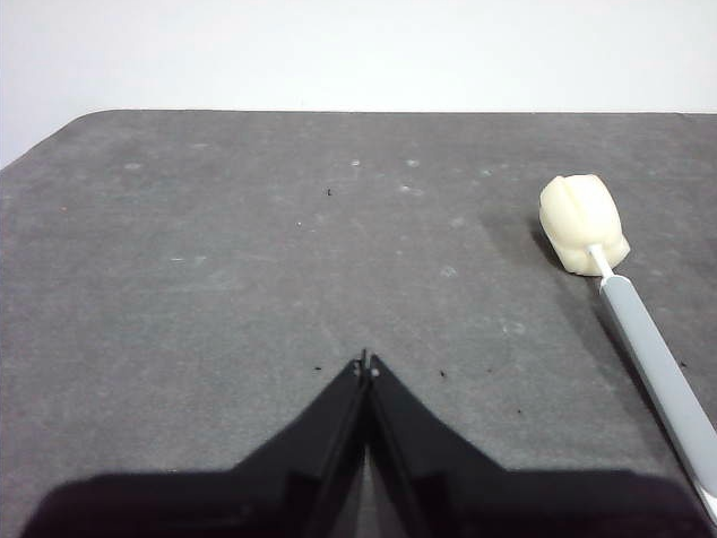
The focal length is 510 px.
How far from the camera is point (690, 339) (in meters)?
0.324

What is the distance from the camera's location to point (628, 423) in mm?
266

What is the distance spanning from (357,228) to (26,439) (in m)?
0.273

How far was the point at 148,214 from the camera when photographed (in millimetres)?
455

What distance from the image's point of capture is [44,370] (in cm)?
29.3

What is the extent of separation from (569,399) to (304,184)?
0.327 m

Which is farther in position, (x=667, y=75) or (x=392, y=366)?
(x=667, y=75)

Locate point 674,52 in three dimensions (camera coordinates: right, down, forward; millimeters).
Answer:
(426, -292, 687)

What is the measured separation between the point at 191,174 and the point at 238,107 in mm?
225

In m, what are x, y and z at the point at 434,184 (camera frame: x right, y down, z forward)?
(0.077, -0.085, 0.518)

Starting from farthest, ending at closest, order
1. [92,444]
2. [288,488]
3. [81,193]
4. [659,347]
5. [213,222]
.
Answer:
[81,193]
[213,222]
[659,347]
[92,444]
[288,488]

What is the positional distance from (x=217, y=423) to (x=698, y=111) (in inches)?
31.23

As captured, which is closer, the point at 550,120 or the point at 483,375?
the point at 483,375

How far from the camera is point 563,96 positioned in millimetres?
717

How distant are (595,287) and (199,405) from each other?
0.279m

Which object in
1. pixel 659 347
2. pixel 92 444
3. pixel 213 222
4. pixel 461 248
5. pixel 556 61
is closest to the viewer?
pixel 92 444

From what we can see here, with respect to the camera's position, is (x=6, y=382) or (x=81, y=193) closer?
(x=6, y=382)

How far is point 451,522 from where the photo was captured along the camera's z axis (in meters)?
0.053

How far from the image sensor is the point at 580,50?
0.684m

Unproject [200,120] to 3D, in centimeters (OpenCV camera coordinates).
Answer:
(-20.8, -19.6, 68.2)

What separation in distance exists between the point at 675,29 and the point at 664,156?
0.213m

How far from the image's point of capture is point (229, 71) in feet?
2.264

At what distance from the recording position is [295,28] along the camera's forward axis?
66.4 centimetres
